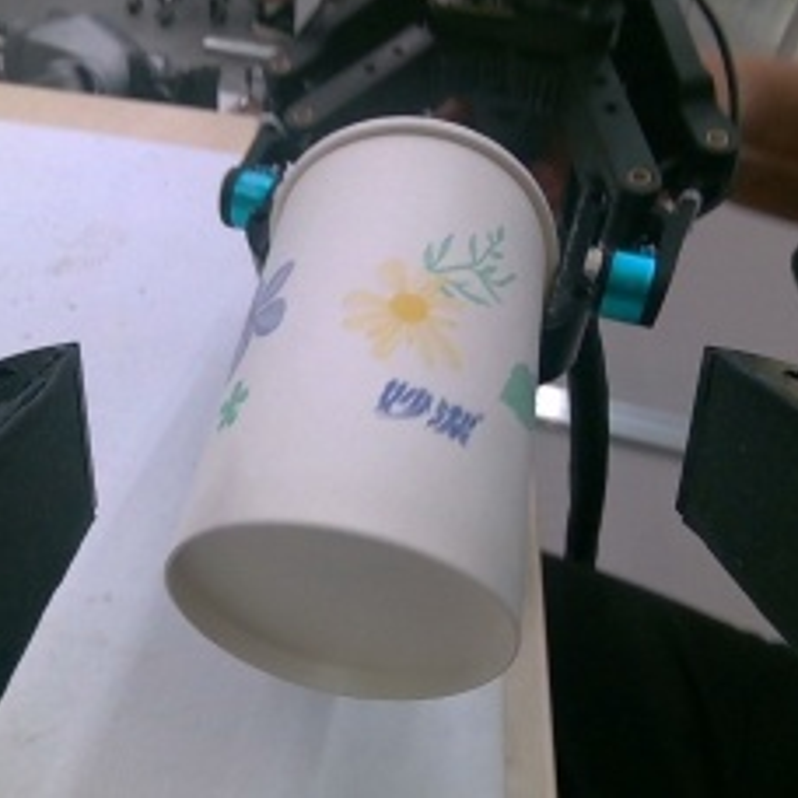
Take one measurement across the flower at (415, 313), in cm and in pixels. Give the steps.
True size ≈ 1.6 cm
Edge pixels: (348, 313), (456, 313)
Size in the image = 456 − 348 = 108 px
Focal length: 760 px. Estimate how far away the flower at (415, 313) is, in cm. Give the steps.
Depth = focal length × true size ÷ size in the image = 760 × 1.6 ÷ 108 = 11.3 cm
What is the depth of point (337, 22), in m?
0.21
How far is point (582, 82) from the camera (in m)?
0.20
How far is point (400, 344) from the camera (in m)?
0.11
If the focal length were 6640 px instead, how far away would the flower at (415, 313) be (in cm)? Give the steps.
Depth = focal length × true size ÷ size in the image = 6640 × 1.6 ÷ 108 = 98.4 cm
